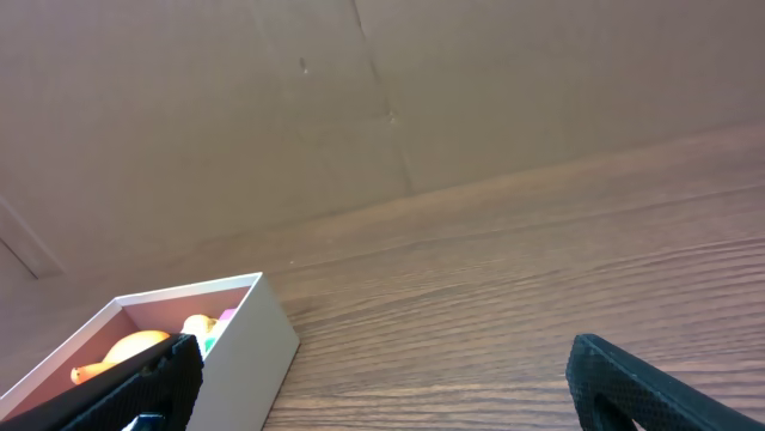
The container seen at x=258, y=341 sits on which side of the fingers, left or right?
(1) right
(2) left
(2)
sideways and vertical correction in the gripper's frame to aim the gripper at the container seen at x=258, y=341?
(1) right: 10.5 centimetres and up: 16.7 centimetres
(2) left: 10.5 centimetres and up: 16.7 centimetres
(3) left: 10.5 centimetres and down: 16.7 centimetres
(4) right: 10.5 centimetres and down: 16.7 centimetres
(3)
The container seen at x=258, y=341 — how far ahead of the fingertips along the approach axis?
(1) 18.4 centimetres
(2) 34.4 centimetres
(1)
